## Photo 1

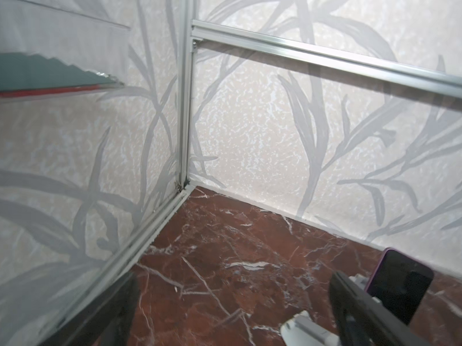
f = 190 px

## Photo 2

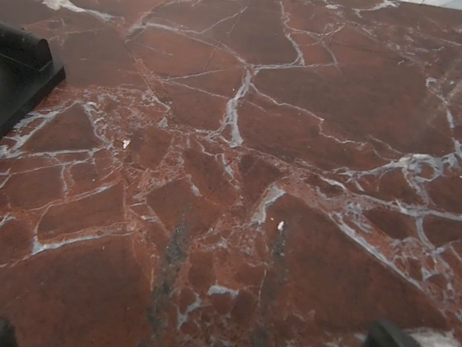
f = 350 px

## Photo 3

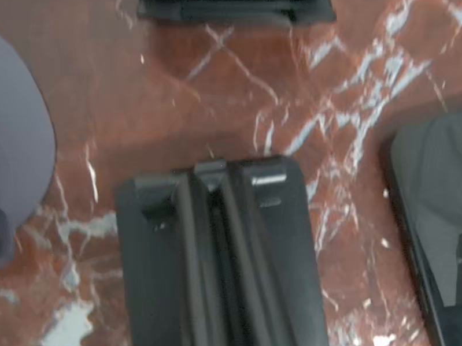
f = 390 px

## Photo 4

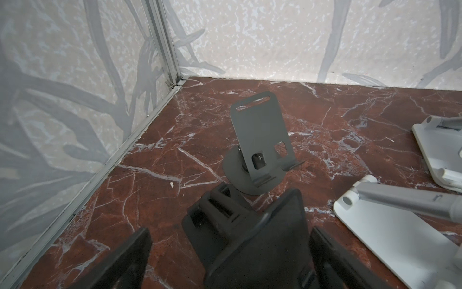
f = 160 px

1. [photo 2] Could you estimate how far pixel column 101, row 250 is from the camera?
Depth: 0.173 m.
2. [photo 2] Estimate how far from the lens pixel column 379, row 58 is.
Estimated at 0.320 m.
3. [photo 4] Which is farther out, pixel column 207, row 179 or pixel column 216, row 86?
Pixel column 216, row 86 is the farther one.
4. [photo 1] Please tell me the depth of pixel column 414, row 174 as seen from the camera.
About 0.462 m.
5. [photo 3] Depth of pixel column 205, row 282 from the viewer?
0.095 m from the camera.
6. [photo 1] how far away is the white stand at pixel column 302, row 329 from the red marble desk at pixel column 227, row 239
My estimate is 0.217 m.
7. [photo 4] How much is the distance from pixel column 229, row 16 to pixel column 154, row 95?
roughly 0.254 m
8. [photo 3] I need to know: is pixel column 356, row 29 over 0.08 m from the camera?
yes
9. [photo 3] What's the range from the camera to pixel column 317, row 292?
It's roughly 0.141 m from the lens.
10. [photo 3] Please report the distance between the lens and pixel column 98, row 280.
Looks like 0.141 m.
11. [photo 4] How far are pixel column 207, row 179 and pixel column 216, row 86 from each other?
Straight line: 0.239 m.
